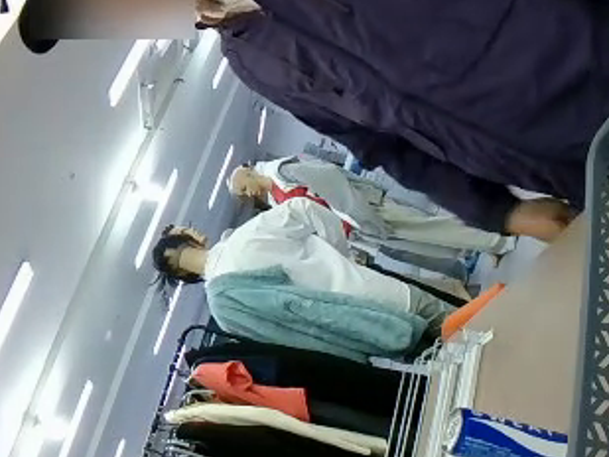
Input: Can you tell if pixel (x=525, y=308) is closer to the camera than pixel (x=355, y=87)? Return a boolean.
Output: false
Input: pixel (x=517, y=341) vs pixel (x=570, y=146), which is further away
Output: pixel (x=517, y=341)
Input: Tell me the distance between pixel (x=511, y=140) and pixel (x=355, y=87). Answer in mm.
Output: 180 millimetres
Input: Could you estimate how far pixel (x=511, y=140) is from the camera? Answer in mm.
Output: 746 millimetres
